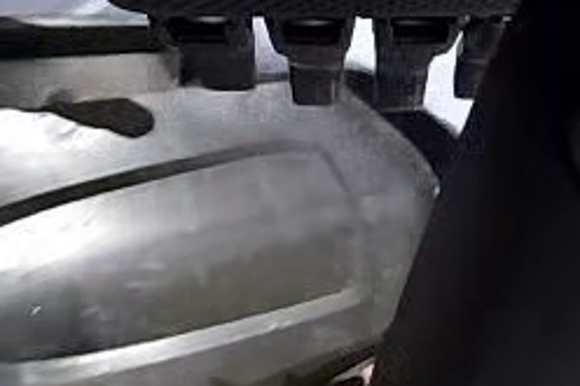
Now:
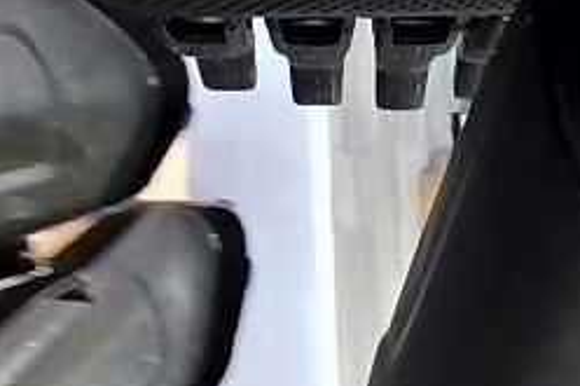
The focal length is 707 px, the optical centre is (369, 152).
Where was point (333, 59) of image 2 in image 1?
on the gripper
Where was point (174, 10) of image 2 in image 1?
on the gripper
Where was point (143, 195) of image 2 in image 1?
hidden
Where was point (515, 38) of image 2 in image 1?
on the gripper
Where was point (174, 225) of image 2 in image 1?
hidden
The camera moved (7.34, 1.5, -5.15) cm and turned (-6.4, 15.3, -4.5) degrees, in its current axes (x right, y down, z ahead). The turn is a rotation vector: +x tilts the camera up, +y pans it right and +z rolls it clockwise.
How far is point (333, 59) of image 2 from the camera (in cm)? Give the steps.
Same point in image 1: it moves with the camera, so can't triangulate
Depth by eye ≈ 14.9 cm
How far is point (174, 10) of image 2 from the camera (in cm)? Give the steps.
Same point in image 1: it moves with the camera, so can't triangulate
Depth by eye ≈ 9.0 cm
